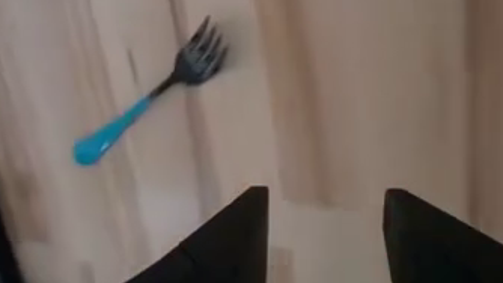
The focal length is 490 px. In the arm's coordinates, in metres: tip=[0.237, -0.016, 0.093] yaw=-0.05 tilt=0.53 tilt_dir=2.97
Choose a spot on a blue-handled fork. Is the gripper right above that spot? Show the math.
Blue-handled fork: pixel (199, 60)
Going straight down, the gripper lands at: (449, 111)
Error right in the image ~ -0.127 m
Error up in the image ~ 0.013 m
Image right, in the arm's axes = (cos(yaw), sin(yaw)) = (cos(-0.05), sin(-0.05)) = (0.999, -0.050)
Image up, in the arm's axes = (-sin(yaw), cos(yaw)) = (0.050, 0.999)
Move = error right * image right + error up * image up = -0.127 * (0.999, -0.050) + 0.013 * (0.050, 0.999) = (-0.126, 0.019) m
Target = tip + move = (0.237, -0.016) + (-0.126, 0.019) = (0.111, 0.003) m
Length of the move = sqrt((-0.126)**2 + 0.019**2) = 0.127 m
Lined up (within 0.02 m)? 0.127 >= 0.02, so no
